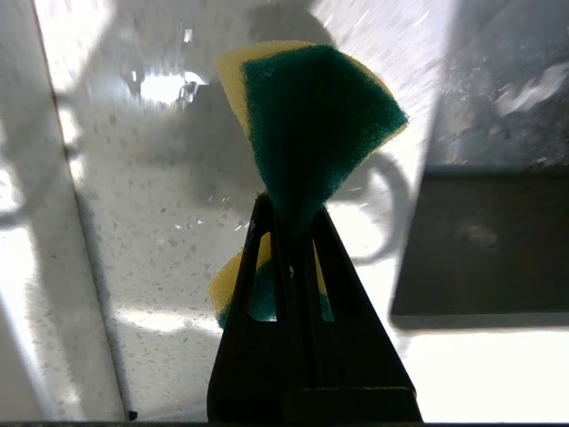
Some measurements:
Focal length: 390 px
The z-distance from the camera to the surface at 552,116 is 392 millimetres.
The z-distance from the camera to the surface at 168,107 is 156 millimetres.
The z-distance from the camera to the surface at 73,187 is 167 millimetres.
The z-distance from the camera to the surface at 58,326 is 150 millimetres.
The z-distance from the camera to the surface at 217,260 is 192 millimetres.
